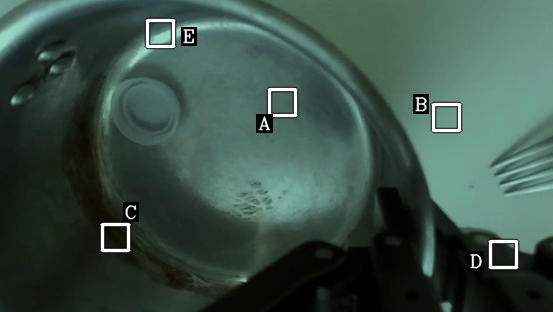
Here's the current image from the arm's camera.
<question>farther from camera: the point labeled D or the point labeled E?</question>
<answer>the point labeled E</answer>
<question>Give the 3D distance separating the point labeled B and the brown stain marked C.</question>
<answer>6.3 in</answer>
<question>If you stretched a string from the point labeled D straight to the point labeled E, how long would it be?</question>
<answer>6.1 in</answer>
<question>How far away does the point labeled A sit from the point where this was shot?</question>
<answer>8.4 in</answer>
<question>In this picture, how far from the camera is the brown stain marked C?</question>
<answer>9.1 in</answer>
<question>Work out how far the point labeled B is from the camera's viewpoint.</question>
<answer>8.2 in</answer>
